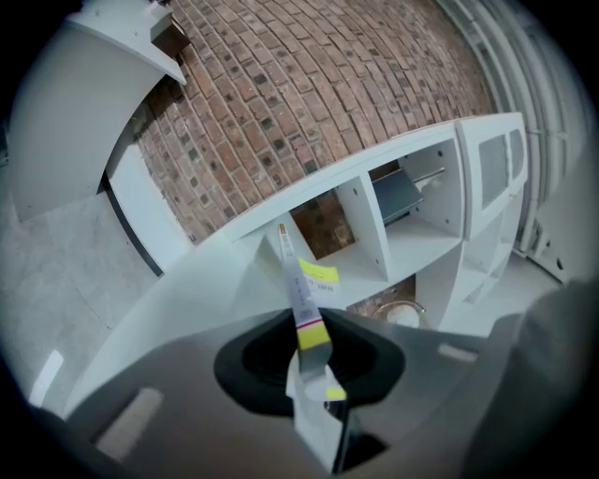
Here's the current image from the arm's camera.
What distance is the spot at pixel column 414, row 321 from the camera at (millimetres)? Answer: 410 mm
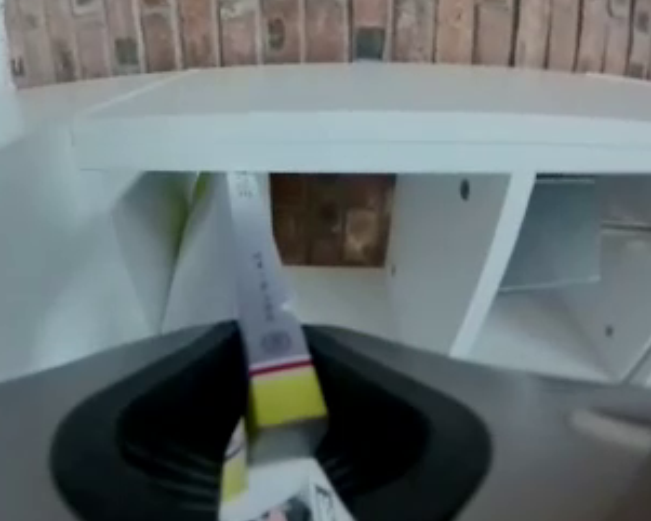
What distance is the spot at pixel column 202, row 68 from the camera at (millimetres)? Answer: 369 mm
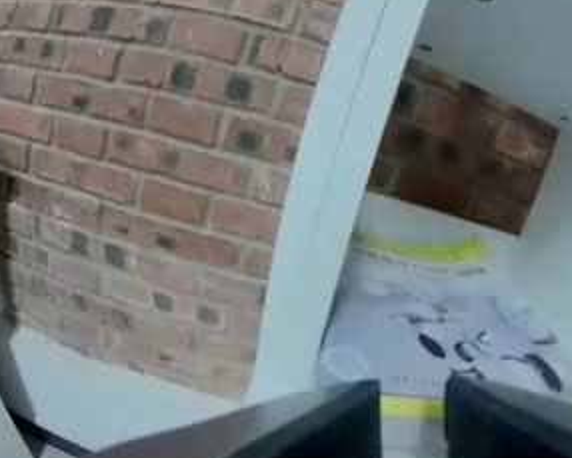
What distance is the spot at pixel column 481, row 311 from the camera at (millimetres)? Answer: 202 mm
